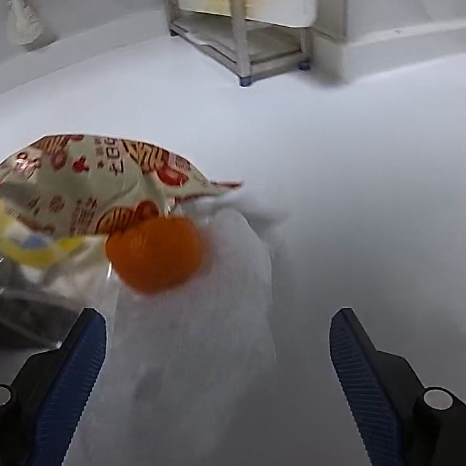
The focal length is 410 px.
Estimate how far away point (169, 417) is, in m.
0.167
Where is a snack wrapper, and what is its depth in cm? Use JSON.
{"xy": [71, 186], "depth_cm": 15.0}
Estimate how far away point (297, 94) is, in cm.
35.6
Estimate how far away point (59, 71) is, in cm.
48.2
